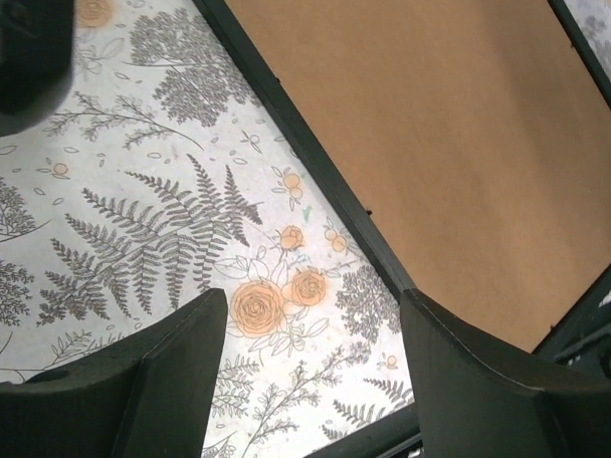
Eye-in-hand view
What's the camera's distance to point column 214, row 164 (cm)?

About 31.6 cm

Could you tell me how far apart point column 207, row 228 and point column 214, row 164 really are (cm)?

About 4.7 cm

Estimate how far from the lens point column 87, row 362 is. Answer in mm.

About 83 mm

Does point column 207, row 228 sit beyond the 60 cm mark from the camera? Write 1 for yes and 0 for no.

0

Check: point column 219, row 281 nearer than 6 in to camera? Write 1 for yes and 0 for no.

0

